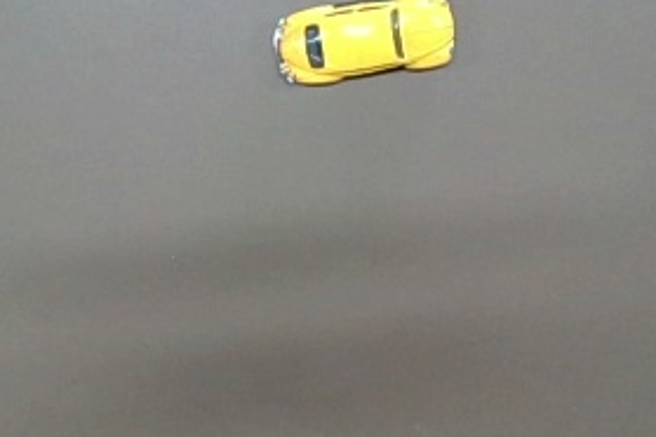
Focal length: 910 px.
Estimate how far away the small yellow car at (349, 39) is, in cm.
55.5
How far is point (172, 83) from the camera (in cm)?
57.7
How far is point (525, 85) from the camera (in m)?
0.579
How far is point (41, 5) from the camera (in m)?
0.568
